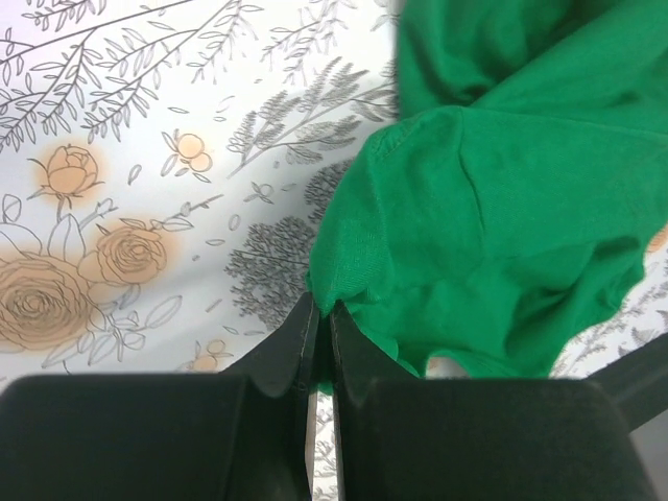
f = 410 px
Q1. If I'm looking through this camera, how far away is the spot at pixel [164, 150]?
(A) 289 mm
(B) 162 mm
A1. B

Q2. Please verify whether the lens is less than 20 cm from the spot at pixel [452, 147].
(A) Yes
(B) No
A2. A

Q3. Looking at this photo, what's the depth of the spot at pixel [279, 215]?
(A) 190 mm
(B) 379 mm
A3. A

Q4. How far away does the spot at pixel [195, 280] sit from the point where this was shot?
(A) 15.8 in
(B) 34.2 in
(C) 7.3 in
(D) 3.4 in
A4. C

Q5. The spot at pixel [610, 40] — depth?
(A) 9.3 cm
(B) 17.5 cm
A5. B

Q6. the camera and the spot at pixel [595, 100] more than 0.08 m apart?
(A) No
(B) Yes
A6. B

